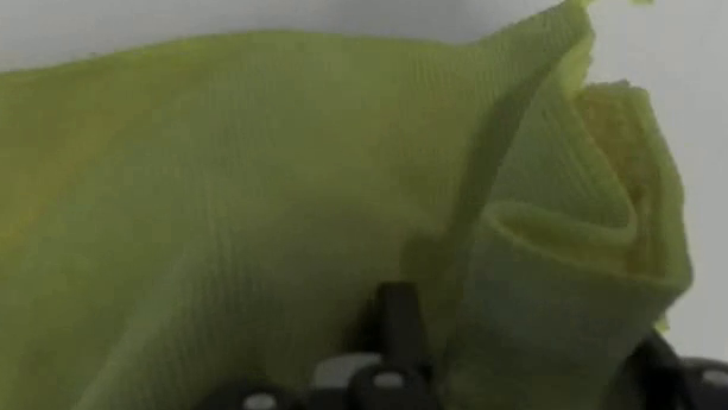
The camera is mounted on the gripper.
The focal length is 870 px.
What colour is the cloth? The cloth is a yellowish green.
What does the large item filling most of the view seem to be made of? Soft ribbed fabric
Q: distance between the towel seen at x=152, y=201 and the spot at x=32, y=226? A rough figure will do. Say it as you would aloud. Thirty millimetres.
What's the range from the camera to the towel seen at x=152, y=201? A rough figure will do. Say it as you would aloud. One hundred seventy millimetres.
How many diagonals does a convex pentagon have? A convex pentagon has five diagonals.
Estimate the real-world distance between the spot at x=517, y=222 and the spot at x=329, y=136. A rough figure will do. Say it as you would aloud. Forty-five millimetres.
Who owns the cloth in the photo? I can't tell from the photo who owns the cloth.
